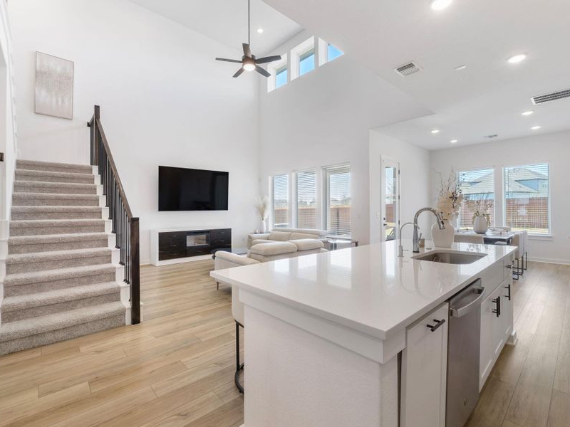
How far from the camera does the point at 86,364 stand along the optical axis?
211 centimetres

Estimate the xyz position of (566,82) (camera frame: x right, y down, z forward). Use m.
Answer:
(3.63, -1.69, 3.70)

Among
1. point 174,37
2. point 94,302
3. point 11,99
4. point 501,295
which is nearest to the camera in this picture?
point 501,295

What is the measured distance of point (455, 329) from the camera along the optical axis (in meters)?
1.33

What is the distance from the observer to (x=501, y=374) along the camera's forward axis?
208 cm

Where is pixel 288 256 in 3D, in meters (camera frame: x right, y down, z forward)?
(0.03, 0.56, 3.58)

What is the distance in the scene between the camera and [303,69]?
751 cm

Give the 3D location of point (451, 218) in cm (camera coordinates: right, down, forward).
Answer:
(149, 4, 253)

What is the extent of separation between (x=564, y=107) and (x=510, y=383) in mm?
4881

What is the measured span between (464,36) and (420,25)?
1.67 feet

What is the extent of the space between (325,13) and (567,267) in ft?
22.3

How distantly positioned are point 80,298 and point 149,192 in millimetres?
3945

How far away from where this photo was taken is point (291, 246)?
3.62m

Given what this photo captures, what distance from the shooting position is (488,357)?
74.3 inches

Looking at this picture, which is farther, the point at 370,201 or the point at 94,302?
the point at 370,201

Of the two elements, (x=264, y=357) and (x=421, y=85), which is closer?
(x=264, y=357)

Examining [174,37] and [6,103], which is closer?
[6,103]

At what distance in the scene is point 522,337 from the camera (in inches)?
105

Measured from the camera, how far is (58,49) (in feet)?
17.1

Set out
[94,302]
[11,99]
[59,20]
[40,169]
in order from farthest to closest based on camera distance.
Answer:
[59,20], [40,169], [11,99], [94,302]

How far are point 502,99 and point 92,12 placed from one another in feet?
25.6

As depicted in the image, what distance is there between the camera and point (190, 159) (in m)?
6.95

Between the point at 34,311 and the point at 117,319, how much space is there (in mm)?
704
